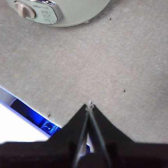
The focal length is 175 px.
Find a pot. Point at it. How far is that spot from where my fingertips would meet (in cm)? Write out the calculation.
Where the fingertips would meet: pixel (92, 116), depth ~ 12.3 cm
Pot: pixel (80, 4), depth ~ 31.7 cm
Ahead = object depth - fingertip depth = 31.7 - 12.3 = 19.4 cm
Right of the fingertips ~ -2.0 cm
Down from the fingertips ~ -15.5 cm
Total distance = sqrt(ahead**2 + right**2 + down**2) = sqrt(19.4**2 + (-2.0)**2 + (-15.5)**2) = 24.9 cm
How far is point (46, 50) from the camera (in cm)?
39.3
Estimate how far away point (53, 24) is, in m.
0.364
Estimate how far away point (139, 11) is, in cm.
40.2
